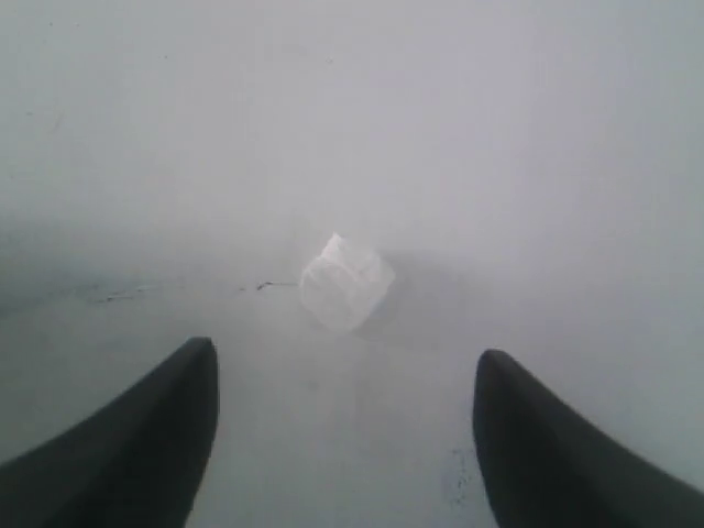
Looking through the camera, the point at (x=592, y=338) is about 194 millimeters away.
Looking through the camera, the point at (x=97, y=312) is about 176 millimeters away.
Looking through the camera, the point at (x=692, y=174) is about 217 millimeters away.
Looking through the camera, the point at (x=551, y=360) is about 190 millimeters away.
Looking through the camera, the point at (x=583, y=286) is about 199 millimeters away.
